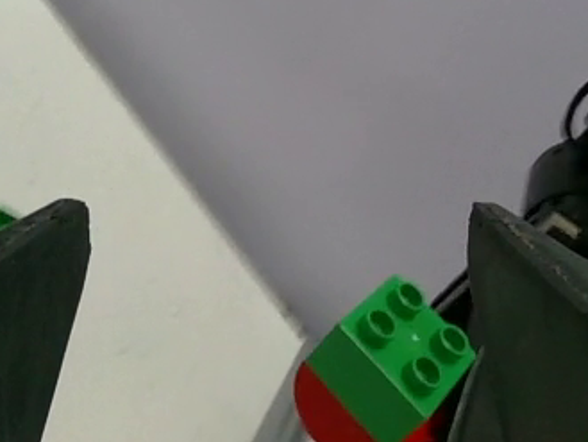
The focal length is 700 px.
- Looking at the green brick seen at (x=394, y=358), how wide is it in centimeters?
- About 3.2 centimeters
